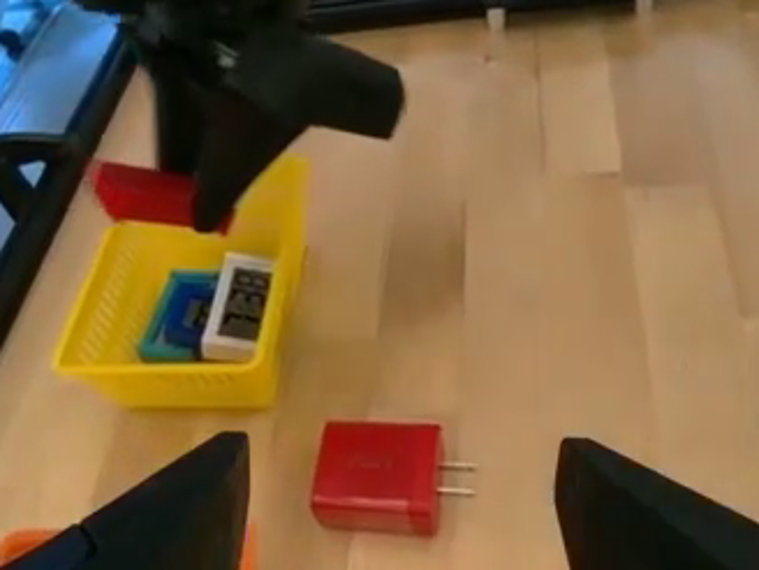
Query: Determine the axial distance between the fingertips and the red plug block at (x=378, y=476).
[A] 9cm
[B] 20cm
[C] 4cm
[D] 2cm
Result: B
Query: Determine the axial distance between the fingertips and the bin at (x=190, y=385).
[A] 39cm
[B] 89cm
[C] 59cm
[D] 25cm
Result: D
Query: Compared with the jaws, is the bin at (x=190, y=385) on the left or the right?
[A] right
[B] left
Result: B
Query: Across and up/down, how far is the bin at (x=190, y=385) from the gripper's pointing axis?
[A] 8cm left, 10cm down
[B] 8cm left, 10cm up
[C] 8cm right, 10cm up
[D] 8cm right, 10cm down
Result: A
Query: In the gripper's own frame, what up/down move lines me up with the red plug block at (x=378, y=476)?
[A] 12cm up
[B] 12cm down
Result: B
